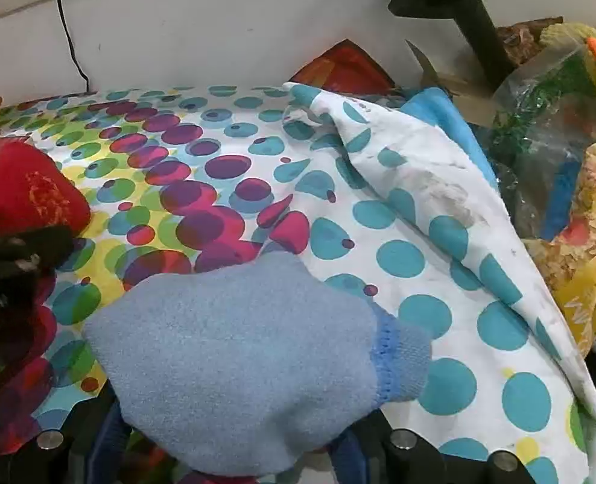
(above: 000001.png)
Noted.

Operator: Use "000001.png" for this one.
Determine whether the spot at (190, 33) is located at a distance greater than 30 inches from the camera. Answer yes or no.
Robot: no
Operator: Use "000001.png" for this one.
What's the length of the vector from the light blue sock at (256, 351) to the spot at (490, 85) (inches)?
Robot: approximately 17.1 inches
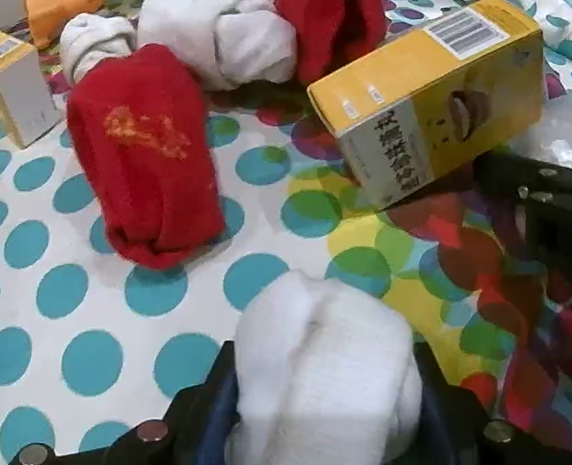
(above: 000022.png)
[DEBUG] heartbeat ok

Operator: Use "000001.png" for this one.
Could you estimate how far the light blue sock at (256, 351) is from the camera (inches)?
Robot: approximately 3.1 inches
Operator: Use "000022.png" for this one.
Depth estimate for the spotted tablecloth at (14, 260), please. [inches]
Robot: approximately 5.8 inches
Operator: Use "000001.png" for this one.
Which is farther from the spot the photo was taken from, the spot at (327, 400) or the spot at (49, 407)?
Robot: the spot at (49, 407)
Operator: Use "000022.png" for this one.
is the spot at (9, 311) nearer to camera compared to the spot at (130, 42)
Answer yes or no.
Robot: yes
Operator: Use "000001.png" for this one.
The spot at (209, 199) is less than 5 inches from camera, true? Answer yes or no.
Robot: no
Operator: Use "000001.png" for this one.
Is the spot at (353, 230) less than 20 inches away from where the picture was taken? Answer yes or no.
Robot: yes
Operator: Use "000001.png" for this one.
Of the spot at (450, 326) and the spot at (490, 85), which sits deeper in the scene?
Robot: the spot at (490, 85)
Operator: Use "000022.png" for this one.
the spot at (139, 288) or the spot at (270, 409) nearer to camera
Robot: the spot at (270, 409)
